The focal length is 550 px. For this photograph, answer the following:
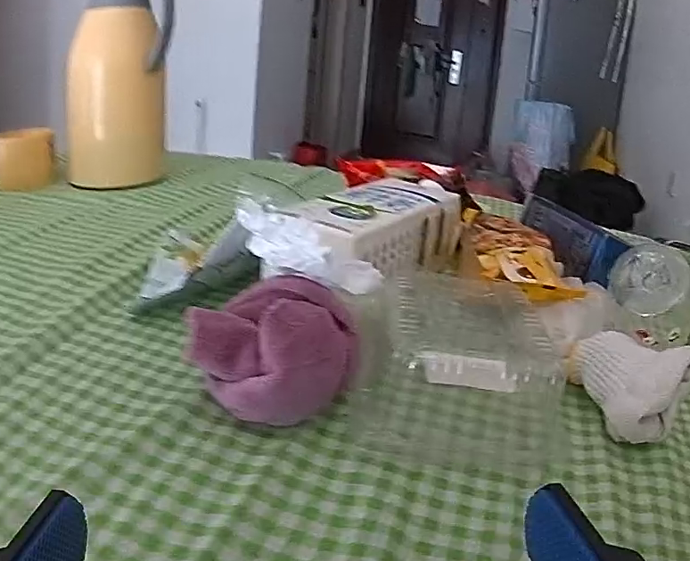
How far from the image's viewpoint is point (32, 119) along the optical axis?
3.354 metres

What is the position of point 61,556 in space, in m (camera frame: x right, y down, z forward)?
(-0.056, 0.054, 0.089)

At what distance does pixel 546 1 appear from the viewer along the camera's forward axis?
2.748 metres

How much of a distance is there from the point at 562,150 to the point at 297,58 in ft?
5.814

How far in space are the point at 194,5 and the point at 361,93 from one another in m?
2.287

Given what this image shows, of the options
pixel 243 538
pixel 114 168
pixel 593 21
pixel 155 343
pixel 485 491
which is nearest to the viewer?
pixel 243 538

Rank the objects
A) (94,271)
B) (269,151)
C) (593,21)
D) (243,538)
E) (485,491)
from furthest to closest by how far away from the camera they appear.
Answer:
(269,151) > (593,21) > (94,271) > (485,491) > (243,538)

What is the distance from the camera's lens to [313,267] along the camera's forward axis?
0.297 m

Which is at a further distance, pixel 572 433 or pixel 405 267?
pixel 405 267

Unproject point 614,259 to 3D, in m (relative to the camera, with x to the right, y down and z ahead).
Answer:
(0.247, -0.025, 0.461)

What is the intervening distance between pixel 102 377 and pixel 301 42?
351.6cm

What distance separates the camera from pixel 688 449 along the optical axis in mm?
292

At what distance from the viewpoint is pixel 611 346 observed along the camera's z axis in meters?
0.311

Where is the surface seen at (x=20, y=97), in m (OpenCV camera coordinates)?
(-2.279, -1.385, 3.302)

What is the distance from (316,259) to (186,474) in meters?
0.131

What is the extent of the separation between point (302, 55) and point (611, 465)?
358.4cm

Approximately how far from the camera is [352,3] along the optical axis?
428.5 cm

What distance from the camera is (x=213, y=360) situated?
0.254 m

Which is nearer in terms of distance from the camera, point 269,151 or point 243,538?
point 243,538

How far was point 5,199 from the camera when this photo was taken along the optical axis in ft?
2.028

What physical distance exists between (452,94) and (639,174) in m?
2.808

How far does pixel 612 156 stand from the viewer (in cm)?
281.6

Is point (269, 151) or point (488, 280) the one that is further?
point (269, 151)
